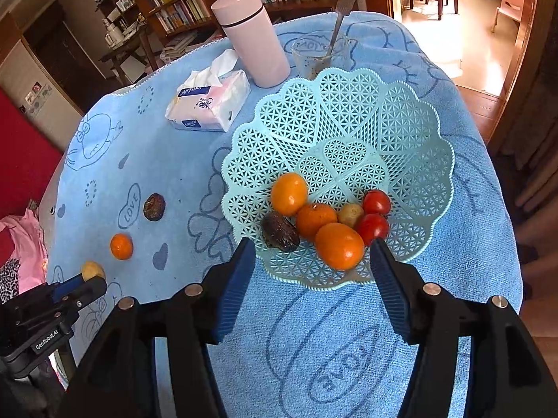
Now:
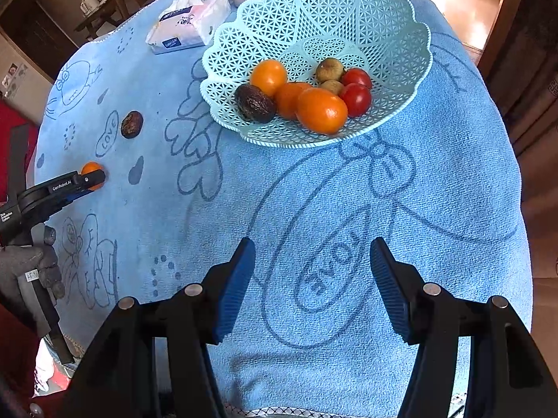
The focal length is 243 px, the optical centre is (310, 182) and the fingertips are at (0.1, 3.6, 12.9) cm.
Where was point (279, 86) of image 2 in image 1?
[300, 206]
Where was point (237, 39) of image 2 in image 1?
[256, 141]
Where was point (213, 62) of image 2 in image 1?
[233, 171]
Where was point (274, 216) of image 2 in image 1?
[293, 327]
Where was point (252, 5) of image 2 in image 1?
[270, 102]
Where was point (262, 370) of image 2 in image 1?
out of view
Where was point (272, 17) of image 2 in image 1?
[291, 114]
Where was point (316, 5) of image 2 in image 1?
[337, 101]
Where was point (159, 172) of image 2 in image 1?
[184, 265]
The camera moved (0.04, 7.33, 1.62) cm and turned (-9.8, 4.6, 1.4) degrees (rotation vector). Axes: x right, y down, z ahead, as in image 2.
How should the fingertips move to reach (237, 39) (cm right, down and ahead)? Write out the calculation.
In image 1: (256, 141)
Lens distortion: too large to triangulate
Depth: about 23.0 cm
Right of the camera: about -8.2 cm
Down from the camera: about -16.0 cm
Offset = (right, down, depth) - fingertips = (-8.2, -16.0, 23.0) - (0.1, 3.6, 12.9) = (-8.3, -19.6, 10.1) cm
Between the fingers? no
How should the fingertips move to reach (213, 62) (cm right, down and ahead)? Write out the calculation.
In image 1: (233, 171)
Lens distortion: too large to triangulate
Depth: about 21.5 cm
Right of the camera: about -10.0 cm
Down from the camera: about -12.3 cm
Offset = (right, down, depth) - fingertips = (-10.0, -12.3, 21.5) - (0.1, 3.6, 12.9) = (-10.1, -15.9, 8.6) cm
Between the fingers? no
